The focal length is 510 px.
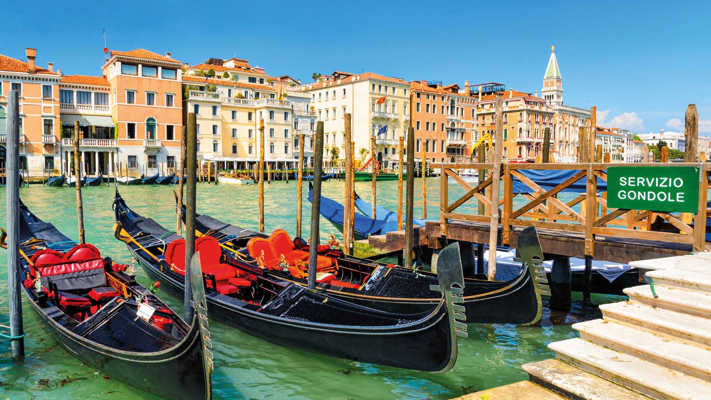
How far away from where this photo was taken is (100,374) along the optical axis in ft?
14.8

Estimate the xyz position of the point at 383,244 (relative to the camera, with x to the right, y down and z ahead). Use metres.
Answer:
(0.44, 0.70, 8.05)

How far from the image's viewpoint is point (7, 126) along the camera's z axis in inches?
176

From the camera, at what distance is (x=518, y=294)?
17.2 ft

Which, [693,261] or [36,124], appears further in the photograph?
[36,124]

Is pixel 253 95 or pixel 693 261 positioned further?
pixel 253 95

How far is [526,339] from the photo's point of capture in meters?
5.54

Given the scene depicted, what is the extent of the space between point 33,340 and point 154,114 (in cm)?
2905

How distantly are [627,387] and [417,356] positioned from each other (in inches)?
69.7

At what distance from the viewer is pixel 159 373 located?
3.87 m

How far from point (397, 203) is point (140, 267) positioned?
16.2m

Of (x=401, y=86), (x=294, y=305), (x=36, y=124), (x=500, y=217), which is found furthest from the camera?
(x=401, y=86)

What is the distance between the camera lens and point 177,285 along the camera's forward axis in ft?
21.7

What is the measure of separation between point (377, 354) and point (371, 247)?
3.84 meters

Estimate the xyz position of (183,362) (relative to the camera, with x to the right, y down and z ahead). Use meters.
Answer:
(-1.23, 1.16, 3.67)

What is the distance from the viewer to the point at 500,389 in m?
2.92

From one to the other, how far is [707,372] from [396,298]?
3181mm

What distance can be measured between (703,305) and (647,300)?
1.16ft

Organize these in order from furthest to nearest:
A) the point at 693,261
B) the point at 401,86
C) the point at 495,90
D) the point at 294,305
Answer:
the point at 495,90, the point at 401,86, the point at 294,305, the point at 693,261

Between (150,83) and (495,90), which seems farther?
(495,90)

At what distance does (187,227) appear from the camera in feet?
15.6

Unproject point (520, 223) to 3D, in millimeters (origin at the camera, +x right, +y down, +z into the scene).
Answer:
(2092, 303, 6516)

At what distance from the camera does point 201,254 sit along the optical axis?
6664 millimetres
